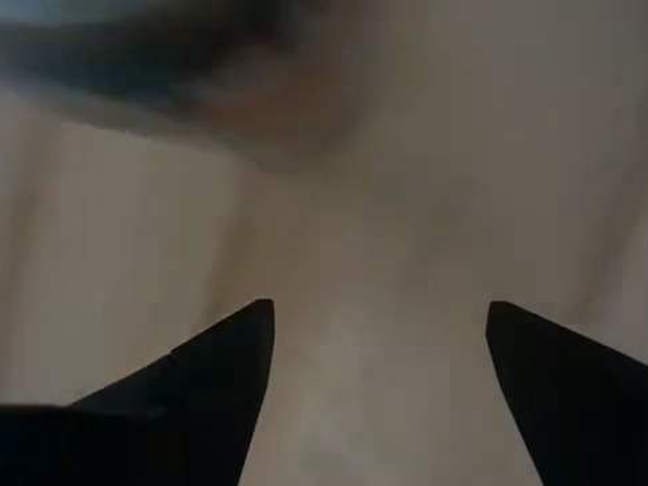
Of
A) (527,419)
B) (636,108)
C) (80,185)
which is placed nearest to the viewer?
(527,419)

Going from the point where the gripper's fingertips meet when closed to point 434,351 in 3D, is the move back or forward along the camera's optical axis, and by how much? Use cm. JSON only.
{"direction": "forward", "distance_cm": 5.2}

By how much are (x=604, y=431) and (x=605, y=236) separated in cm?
10.8

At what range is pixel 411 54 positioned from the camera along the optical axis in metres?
0.150

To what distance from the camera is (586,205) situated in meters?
0.150

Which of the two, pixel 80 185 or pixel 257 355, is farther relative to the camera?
pixel 80 185

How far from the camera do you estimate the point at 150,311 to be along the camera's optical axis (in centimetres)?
17.0

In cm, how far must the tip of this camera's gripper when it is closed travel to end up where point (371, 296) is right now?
5.2

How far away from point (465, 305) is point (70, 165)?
0.509 ft

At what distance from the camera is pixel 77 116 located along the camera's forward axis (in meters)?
0.165

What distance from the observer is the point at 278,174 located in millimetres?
159

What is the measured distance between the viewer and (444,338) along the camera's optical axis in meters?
0.160

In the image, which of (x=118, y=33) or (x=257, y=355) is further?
(x=118, y=33)

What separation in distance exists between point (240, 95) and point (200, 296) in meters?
0.075

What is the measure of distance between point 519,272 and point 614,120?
0.061 metres

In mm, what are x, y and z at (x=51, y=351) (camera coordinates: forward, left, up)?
(176, 107, -43)

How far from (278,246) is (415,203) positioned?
0.170ft

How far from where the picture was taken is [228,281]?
16.6 centimetres

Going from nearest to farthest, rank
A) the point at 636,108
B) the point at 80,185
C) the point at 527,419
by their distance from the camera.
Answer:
the point at 527,419
the point at 636,108
the point at 80,185

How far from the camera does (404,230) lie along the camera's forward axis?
157mm

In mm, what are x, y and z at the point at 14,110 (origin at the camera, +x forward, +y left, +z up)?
(167, 115, 49)

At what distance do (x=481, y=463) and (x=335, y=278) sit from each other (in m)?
0.091

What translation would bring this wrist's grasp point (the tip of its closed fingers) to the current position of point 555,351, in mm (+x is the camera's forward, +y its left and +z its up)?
(-33, -26, 1)

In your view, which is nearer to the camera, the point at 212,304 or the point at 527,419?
the point at 527,419

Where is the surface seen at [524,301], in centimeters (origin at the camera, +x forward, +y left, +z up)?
(15.5, -7.3, -2.1)

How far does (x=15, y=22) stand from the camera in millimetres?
163

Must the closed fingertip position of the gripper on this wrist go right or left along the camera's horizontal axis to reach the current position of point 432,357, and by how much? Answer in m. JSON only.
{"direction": "right", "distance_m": 0.025}
